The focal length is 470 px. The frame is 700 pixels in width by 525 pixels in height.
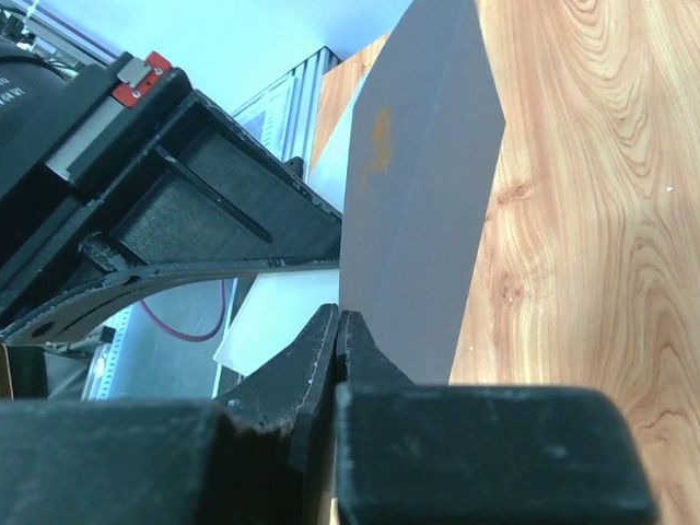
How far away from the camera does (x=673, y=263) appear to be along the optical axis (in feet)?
0.997

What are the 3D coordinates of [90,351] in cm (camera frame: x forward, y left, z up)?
(94.4, 51.9, -17.8)

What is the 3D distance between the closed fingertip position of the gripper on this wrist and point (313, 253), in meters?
0.030

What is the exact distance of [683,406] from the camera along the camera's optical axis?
0.898 ft

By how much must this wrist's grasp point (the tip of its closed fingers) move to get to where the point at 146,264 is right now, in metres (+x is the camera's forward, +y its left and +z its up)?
(0.011, 0.067, 0.017)

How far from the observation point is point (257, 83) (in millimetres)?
831

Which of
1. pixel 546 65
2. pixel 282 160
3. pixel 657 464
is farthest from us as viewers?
pixel 282 160

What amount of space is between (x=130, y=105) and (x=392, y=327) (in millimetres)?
110

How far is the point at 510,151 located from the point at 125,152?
14.19 inches

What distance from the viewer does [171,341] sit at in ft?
2.399

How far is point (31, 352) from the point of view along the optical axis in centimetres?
98.1

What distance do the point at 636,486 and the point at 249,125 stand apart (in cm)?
85.8

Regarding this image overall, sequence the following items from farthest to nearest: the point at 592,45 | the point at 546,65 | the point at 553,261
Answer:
the point at 546,65, the point at 592,45, the point at 553,261

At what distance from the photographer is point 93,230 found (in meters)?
0.153

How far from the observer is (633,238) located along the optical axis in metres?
0.326

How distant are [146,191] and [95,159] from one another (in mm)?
25

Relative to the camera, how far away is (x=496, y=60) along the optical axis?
0.481 m

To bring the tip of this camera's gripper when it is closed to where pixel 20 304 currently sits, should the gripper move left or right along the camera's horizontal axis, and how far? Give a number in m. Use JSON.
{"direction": "left", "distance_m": 0.098}

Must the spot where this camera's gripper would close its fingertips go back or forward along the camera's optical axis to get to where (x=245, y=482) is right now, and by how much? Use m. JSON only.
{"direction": "back", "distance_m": 0.102}

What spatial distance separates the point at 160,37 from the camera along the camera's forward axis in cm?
75.6

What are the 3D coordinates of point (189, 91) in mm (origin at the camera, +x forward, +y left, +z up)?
(157, 53, 57)

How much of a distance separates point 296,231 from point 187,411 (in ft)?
0.453

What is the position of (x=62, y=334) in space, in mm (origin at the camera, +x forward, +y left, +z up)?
(168, 102, -25)

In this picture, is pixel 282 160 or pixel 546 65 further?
pixel 282 160

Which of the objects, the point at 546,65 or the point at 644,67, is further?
the point at 546,65

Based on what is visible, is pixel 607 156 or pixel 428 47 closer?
pixel 428 47
